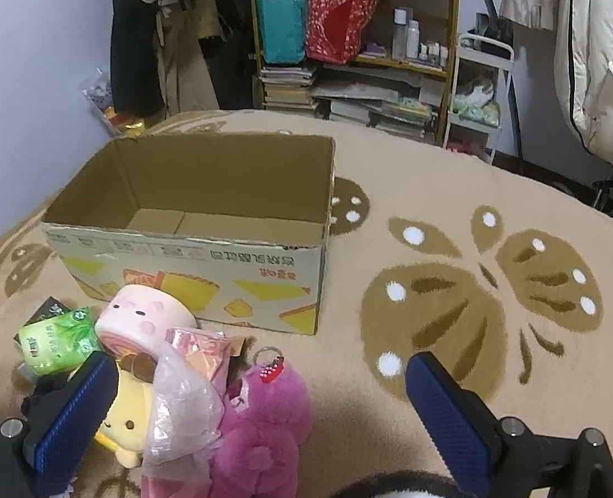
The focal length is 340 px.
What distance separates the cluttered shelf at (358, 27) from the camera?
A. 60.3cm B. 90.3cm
B.
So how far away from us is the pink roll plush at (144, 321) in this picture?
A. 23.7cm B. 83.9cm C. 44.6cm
A.
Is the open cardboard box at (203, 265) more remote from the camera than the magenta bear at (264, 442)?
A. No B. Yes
B.
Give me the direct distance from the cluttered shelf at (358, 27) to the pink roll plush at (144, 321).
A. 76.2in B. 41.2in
B.
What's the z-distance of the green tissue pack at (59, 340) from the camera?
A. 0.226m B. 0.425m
A.
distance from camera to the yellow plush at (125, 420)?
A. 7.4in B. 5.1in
A.
